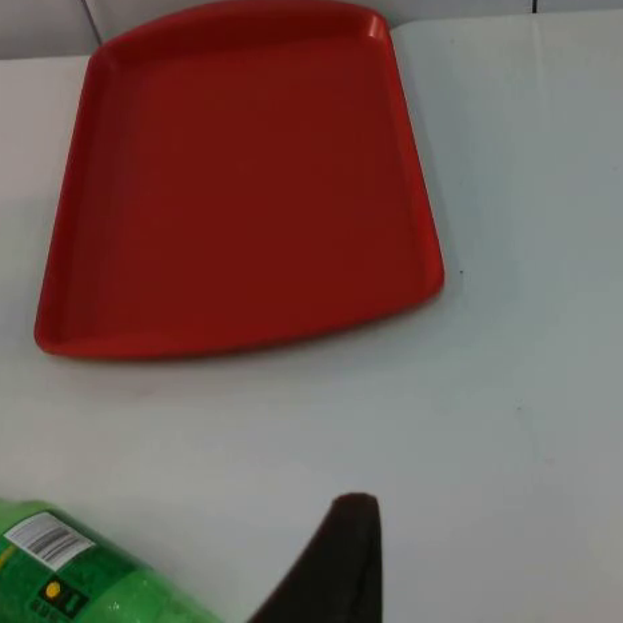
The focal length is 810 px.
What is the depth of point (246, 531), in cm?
42.1
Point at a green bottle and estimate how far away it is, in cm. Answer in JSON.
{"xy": [58, 572], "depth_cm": 35.4}
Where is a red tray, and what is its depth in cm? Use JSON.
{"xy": [244, 206], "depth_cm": 58.1}
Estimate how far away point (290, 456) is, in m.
0.45
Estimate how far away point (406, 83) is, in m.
0.67
